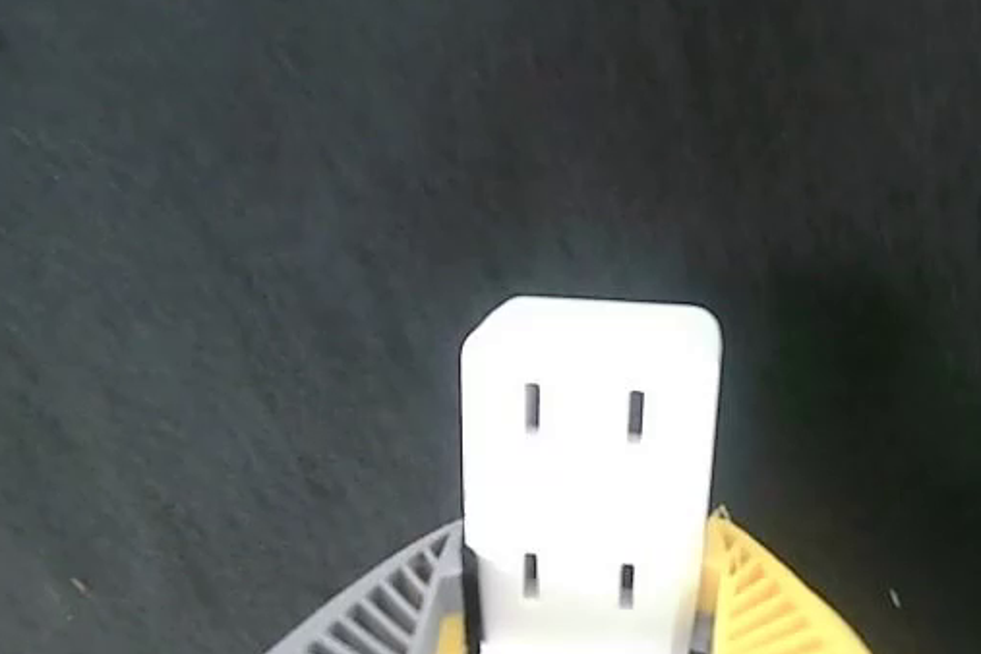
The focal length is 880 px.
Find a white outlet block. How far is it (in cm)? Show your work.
Pixel: (589, 509)
Endpoints: (461, 586), (699, 599)
Span in pixels = √((699 - 461)² + (599 - 586)²) = 238 px
True span ≈ 3.2 cm
Distance = focal length × true span / span in pixels = 880 × 3.2 / 238 = 11.8 cm
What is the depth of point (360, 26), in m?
0.165
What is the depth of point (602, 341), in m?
0.107
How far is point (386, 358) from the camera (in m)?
0.169
